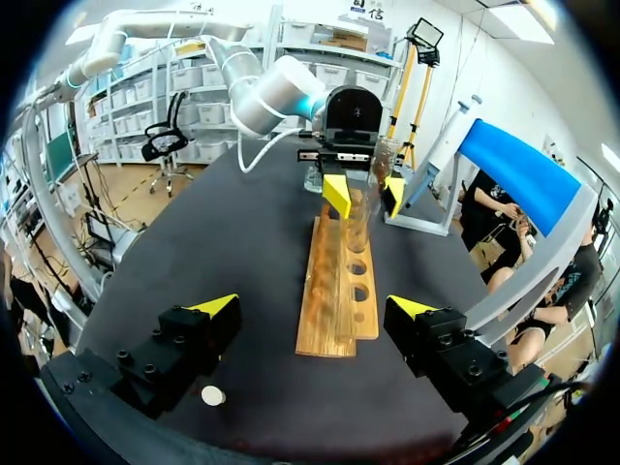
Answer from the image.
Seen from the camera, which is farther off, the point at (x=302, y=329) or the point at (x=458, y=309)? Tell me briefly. The point at (x=458, y=309) is farther.
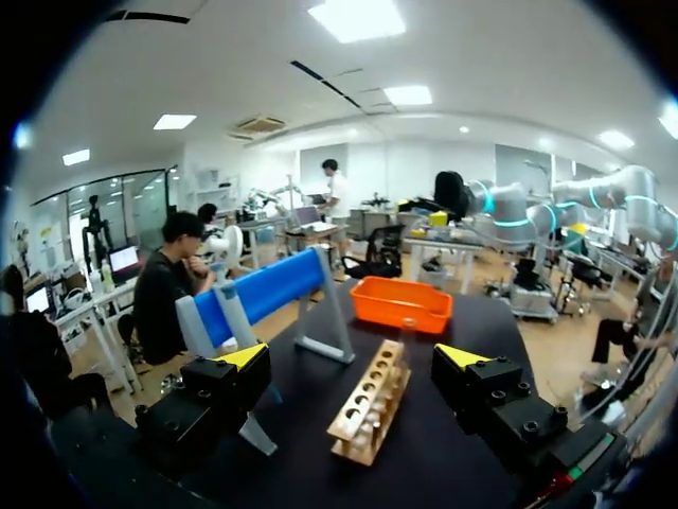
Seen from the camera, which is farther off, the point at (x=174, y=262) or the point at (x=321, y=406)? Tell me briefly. The point at (x=174, y=262) is farther.
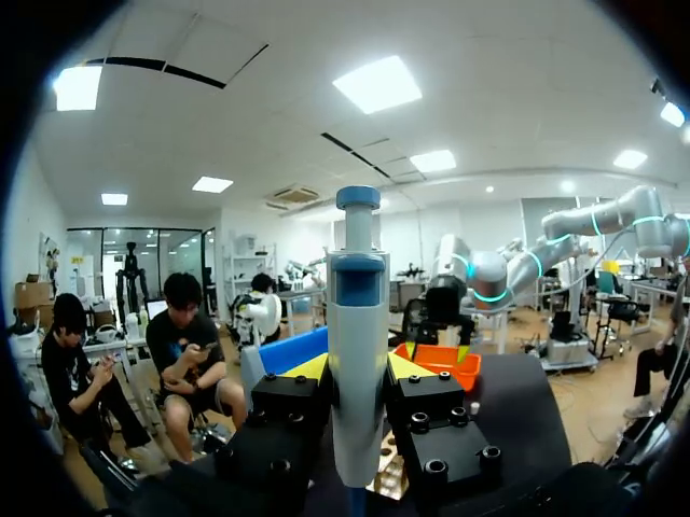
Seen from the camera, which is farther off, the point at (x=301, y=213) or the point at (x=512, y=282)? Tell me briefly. The point at (x=301, y=213) is farther.
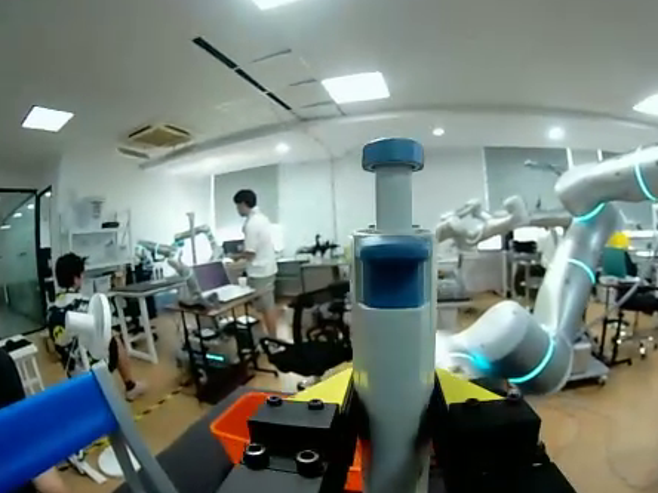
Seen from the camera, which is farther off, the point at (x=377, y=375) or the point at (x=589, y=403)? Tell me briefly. The point at (x=589, y=403) is farther.
